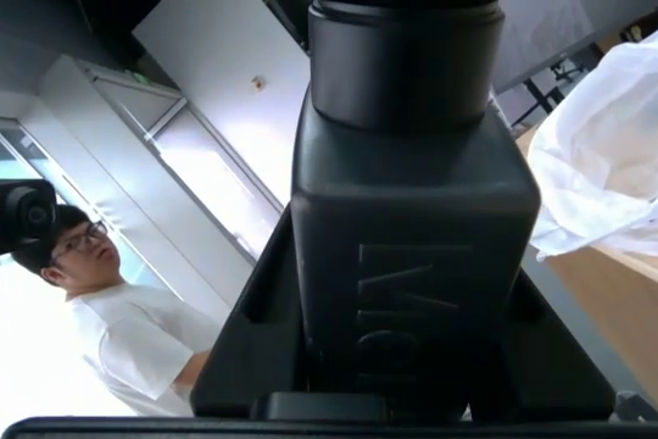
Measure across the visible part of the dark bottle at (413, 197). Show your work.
Actual size ≈ 3.6 cm
Edge pixels: (292, 198), (539, 196)
Apparent size = √((539 - 292)² + (198 - 196)²) = 247 px
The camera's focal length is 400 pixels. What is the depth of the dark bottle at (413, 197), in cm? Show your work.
Depth = focal length · actual size / apparent size = 400 · 3.6 / 247 = 5.8 cm
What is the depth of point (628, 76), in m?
0.461
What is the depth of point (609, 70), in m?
0.459
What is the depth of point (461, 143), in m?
0.064
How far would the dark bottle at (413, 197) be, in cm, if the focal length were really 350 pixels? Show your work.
Depth = focal length · actual size / apparent size = 350 · 3.6 / 247 = 5.1 cm
